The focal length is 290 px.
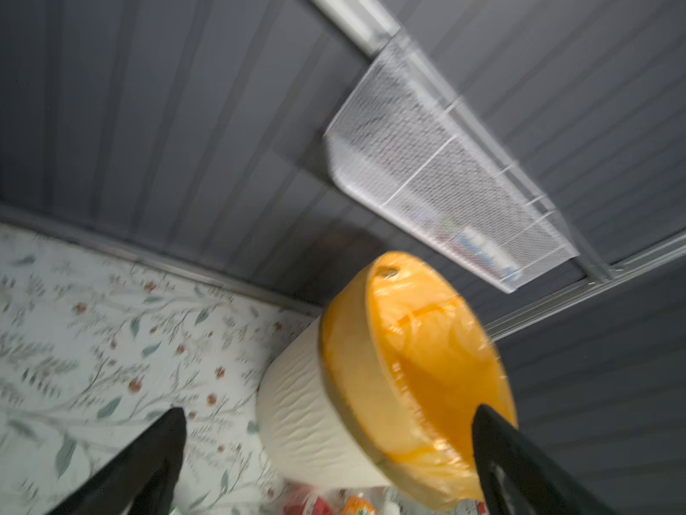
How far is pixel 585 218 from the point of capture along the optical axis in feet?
1.90

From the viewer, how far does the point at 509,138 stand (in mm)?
432

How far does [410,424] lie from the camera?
0.26 meters

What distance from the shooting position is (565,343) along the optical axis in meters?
0.76

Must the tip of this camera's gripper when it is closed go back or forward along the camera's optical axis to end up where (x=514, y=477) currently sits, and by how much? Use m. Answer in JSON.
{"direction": "back", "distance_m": 0.018}

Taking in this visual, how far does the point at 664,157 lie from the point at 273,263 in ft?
2.23

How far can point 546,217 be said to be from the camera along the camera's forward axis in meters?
0.51

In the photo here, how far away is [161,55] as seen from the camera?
305 millimetres

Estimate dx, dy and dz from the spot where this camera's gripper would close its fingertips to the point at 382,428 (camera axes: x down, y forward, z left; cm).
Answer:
(10.2, 18.5, -4.3)

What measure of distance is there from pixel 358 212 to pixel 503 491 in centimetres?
44.4

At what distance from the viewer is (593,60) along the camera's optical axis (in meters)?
0.36

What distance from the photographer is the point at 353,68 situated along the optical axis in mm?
340

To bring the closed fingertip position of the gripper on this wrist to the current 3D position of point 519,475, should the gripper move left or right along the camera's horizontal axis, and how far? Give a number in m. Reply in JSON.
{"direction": "right", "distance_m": 0.050}

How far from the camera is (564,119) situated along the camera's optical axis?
0.42m

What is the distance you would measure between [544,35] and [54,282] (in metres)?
0.68

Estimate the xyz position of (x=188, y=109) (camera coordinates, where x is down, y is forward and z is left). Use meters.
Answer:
(-0.172, 0.348, 0.192)

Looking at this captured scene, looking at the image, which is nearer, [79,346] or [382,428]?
[382,428]

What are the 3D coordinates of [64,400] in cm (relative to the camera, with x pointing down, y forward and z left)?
(16.0, 32.8, 33.4)

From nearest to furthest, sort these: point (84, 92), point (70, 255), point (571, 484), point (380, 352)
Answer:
point (571, 484), point (380, 352), point (84, 92), point (70, 255)

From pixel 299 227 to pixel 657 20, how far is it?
501mm

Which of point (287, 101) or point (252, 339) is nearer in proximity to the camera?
point (287, 101)

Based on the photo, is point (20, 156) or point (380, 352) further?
point (20, 156)

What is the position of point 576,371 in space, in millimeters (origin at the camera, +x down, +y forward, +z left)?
(256, 723, -558)

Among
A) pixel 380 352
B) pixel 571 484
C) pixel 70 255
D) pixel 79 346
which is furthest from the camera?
pixel 70 255

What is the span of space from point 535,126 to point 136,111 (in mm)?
530

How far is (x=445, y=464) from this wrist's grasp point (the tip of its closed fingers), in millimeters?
226

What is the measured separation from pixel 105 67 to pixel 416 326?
53.8cm
